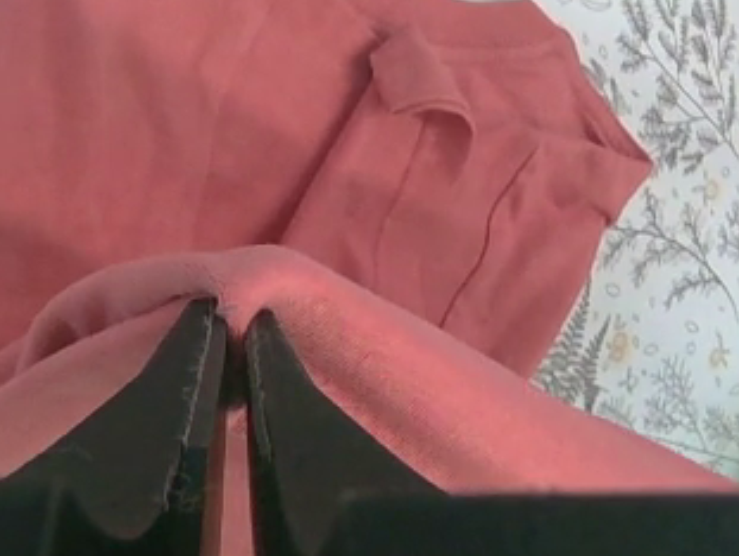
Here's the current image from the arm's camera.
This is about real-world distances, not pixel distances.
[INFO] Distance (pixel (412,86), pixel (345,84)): 0.024 m
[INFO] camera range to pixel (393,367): 0.166 m
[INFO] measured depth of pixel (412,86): 0.338 m
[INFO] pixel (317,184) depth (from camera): 0.337 m
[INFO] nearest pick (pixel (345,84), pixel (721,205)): pixel (345,84)
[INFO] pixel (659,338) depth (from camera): 0.486 m
